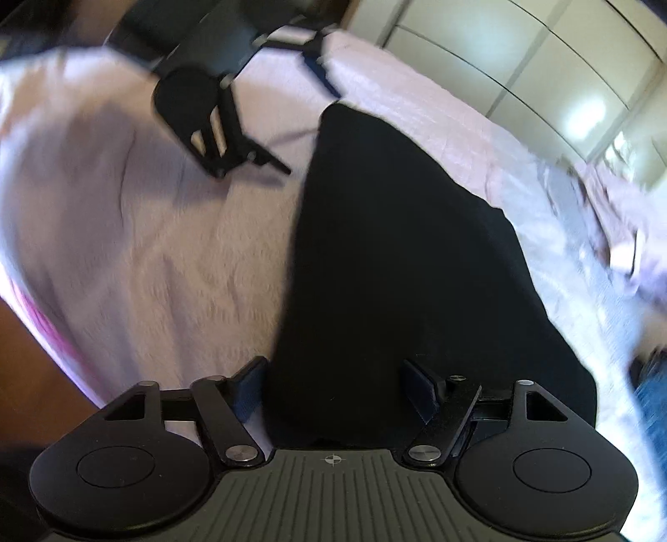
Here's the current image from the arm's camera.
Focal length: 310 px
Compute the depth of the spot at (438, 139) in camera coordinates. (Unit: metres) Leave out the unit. 0.56
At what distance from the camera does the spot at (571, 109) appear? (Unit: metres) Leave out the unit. 1.22
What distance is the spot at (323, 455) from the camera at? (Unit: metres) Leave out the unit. 0.06
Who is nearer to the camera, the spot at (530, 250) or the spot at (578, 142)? spot at (530, 250)
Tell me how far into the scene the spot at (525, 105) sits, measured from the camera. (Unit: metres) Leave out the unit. 1.36
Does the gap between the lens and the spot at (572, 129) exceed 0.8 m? yes
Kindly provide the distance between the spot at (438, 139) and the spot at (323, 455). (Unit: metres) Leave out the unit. 0.64
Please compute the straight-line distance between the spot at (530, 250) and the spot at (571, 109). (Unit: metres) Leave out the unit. 1.70
